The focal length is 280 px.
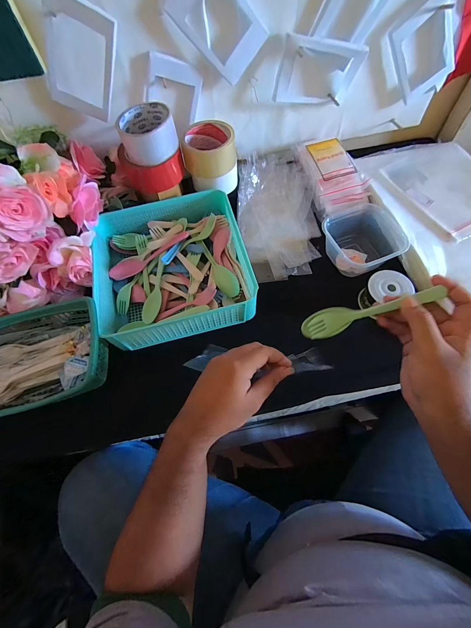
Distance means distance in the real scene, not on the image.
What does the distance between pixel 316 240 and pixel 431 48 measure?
0.386 m

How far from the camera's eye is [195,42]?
418 millimetres

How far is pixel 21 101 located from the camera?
457 millimetres

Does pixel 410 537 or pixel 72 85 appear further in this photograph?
pixel 72 85

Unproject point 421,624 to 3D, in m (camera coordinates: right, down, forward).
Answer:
(0.143, 0.238, 0.219)

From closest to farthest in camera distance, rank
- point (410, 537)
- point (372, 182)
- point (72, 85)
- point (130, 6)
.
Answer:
1. point (410, 537)
2. point (130, 6)
3. point (72, 85)
4. point (372, 182)

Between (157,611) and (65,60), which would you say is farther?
(65,60)

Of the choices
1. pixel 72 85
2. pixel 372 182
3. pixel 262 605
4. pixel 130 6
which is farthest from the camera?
pixel 372 182

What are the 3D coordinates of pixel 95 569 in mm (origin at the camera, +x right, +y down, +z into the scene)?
(-189, 341, 375)

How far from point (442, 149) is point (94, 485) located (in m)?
0.910

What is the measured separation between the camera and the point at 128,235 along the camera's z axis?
0.541 metres

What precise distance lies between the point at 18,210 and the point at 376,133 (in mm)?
709

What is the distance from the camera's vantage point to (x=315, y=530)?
365 millimetres

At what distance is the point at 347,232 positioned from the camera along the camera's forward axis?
1.735 feet

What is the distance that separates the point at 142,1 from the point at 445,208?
1.945ft

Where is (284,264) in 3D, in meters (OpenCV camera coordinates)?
(0.089, -0.093, 0.509)

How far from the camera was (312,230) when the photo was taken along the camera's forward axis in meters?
0.546

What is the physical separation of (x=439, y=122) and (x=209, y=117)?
1.789 ft

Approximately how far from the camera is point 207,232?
0.501 m

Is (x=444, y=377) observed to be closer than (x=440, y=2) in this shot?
Yes

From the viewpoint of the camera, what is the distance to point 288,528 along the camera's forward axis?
385 millimetres

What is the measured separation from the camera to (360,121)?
22.92 inches

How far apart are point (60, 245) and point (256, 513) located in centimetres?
51.9
